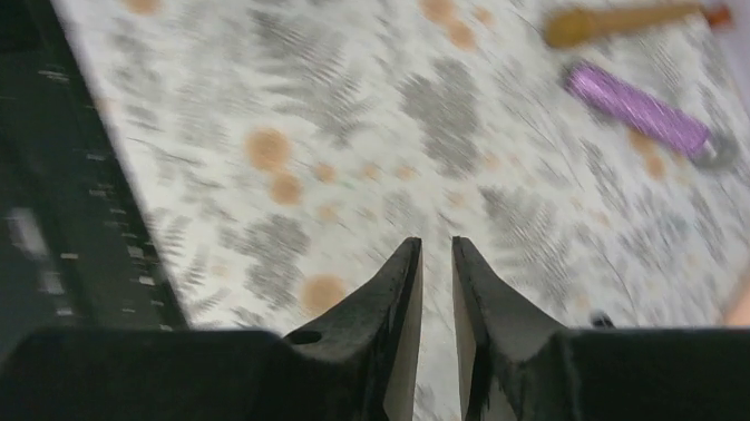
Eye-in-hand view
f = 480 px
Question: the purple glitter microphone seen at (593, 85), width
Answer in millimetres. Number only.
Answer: 40

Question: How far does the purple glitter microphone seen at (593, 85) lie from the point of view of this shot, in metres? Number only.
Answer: 0.529

